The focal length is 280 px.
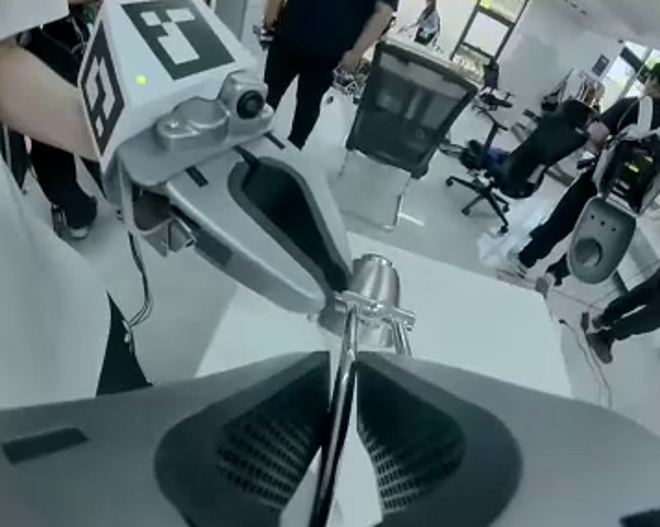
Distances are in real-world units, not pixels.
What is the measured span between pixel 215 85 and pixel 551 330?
0.691 meters

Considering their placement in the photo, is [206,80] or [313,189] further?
[313,189]

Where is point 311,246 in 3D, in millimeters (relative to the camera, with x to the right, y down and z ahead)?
(-11, -10, 169)

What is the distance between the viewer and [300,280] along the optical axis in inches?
5.48

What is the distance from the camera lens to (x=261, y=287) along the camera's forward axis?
5.60 inches

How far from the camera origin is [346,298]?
157mm

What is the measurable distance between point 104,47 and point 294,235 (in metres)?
0.149

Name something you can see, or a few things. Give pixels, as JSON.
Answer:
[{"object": "arm rods", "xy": [335, 441]}, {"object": "joint", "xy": [366, 291]}]

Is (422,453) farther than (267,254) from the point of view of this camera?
No

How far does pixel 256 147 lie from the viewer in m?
0.161

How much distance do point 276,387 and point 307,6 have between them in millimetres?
1496

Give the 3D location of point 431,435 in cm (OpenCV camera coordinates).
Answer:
(2.9, 5.2, 7.7)

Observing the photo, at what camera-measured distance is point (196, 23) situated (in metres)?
0.118

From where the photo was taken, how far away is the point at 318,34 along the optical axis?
1060mm

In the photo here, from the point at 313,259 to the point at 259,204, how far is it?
51mm

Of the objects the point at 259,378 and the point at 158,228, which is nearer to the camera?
the point at 259,378

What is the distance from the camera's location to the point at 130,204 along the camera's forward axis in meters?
0.127

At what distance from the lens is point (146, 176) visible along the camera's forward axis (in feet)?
0.377
